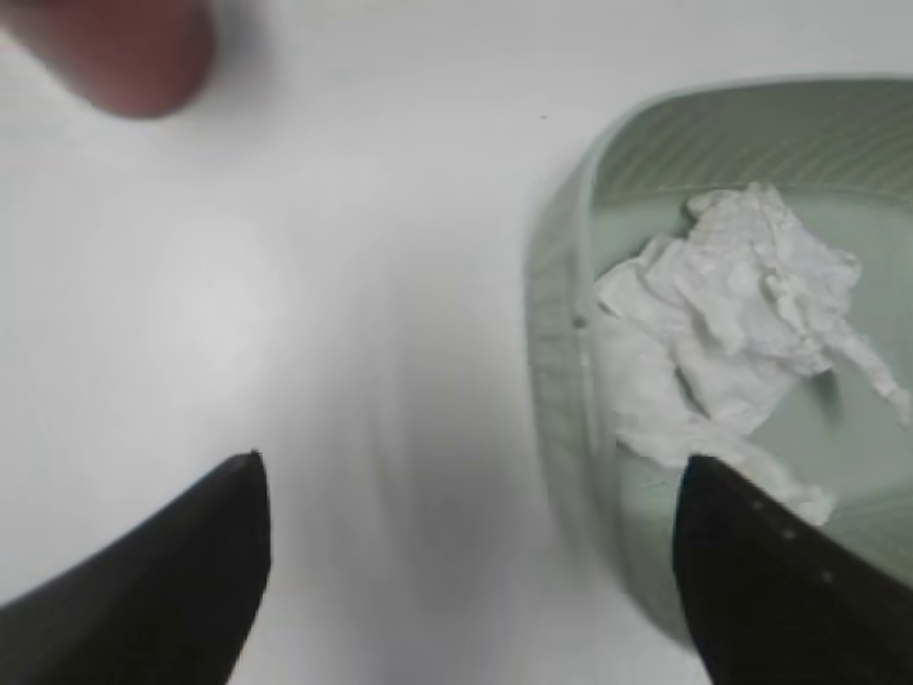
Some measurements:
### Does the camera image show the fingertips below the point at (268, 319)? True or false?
true

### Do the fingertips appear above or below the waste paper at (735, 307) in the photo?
below

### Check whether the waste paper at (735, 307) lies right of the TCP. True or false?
true

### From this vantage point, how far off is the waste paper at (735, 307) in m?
0.262

